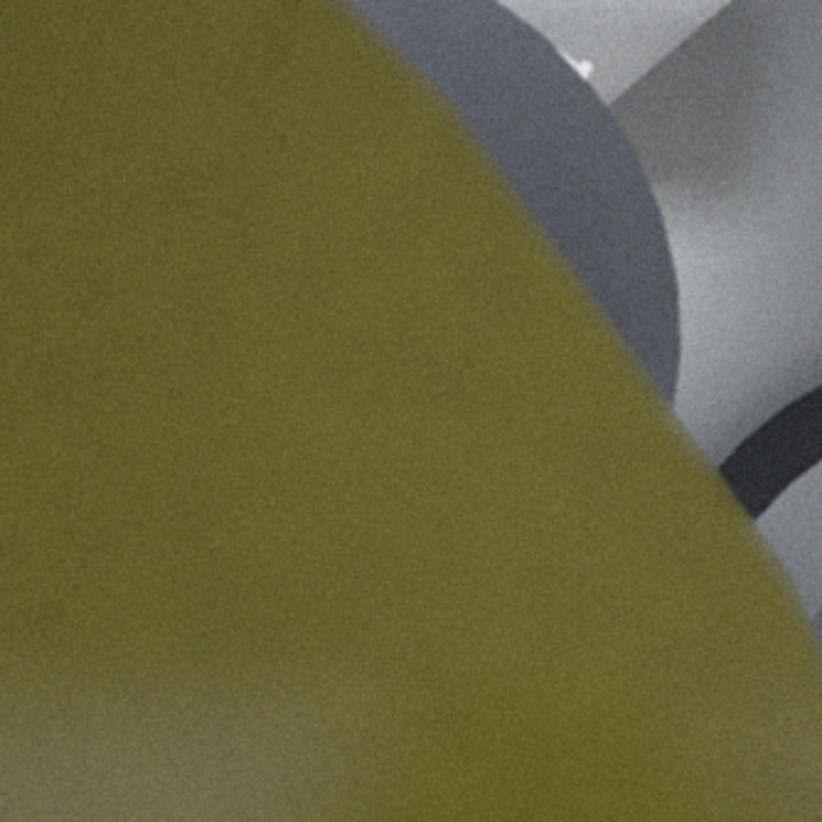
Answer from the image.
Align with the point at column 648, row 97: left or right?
Right
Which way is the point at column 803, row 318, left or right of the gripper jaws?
Right
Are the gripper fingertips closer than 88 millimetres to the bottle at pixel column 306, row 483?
No
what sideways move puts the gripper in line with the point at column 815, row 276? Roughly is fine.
Right: 0.05 metres
